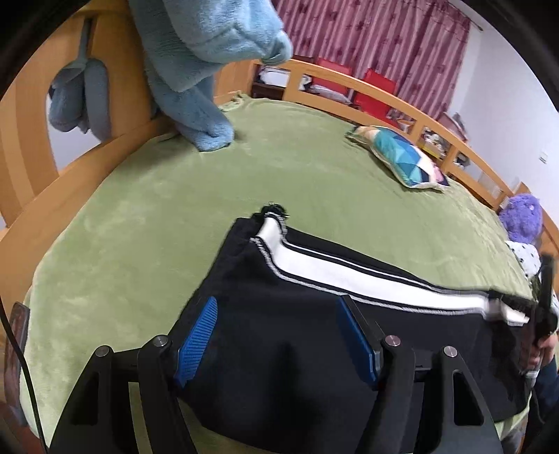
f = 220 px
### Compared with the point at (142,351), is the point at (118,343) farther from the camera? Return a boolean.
true

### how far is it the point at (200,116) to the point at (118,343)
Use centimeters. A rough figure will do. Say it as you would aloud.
forty-three centimetres

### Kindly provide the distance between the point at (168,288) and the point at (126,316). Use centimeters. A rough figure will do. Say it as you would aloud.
five centimetres

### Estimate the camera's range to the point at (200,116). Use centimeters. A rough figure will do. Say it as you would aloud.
thirty-eight centimetres

